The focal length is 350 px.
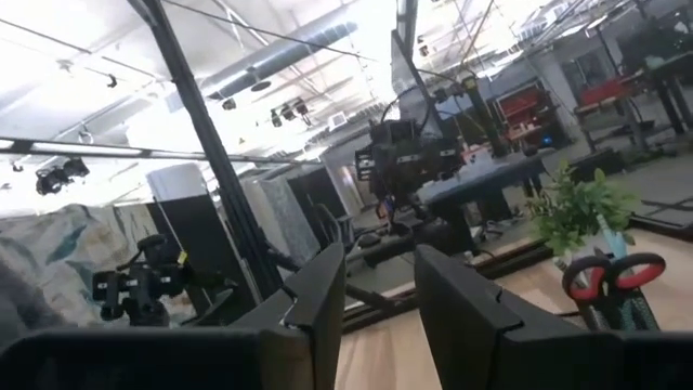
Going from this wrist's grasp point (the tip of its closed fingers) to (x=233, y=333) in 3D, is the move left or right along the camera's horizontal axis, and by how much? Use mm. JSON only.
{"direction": "left", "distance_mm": 22}

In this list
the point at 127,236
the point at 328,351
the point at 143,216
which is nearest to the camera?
the point at 328,351

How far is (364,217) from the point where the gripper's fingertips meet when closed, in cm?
501.3

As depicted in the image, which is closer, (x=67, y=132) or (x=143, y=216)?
(x=143, y=216)

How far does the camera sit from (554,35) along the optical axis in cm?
437.4

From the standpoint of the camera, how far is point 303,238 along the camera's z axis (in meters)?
5.03

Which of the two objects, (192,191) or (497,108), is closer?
(192,191)

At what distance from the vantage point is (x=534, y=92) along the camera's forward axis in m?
4.55

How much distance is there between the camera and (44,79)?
295.2 cm

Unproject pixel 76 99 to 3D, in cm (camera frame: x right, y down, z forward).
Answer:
(-258.7, -92.9, 332.8)

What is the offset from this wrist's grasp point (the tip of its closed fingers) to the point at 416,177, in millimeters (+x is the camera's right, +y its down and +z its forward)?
(112, -53, 520)

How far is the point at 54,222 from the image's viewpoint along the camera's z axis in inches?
83.97

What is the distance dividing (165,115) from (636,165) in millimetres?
5412

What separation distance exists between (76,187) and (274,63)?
112.27 inches

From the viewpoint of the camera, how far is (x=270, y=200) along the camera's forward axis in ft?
15.19

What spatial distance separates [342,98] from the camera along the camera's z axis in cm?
480.5

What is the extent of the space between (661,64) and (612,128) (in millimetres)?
785

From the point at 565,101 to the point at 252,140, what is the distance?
4139 mm

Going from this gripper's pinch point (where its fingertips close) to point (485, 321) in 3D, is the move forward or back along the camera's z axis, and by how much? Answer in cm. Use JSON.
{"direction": "back", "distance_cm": 4.6}

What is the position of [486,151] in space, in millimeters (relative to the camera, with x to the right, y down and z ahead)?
(503, -164, 1268)

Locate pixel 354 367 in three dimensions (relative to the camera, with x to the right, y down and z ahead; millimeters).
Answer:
(13, 300, 614)

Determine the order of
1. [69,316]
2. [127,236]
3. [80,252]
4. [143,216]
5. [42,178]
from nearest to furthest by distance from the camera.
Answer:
[69,316] → [80,252] → [127,236] → [143,216] → [42,178]

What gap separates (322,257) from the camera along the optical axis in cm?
9.4

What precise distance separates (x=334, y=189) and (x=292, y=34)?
7.170 feet

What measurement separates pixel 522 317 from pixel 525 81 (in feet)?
17.27

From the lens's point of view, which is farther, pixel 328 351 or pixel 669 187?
pixel 669 187

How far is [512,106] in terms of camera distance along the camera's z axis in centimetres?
466.4
